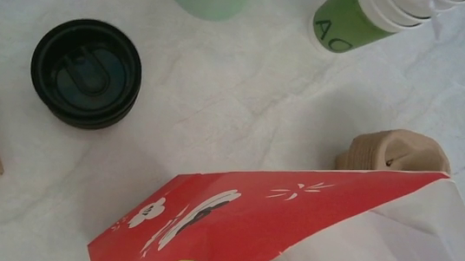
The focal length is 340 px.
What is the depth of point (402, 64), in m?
0.479
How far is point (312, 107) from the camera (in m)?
0.423
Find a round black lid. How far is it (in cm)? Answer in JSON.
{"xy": [86, 66], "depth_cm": 30.1}
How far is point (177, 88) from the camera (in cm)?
36.9
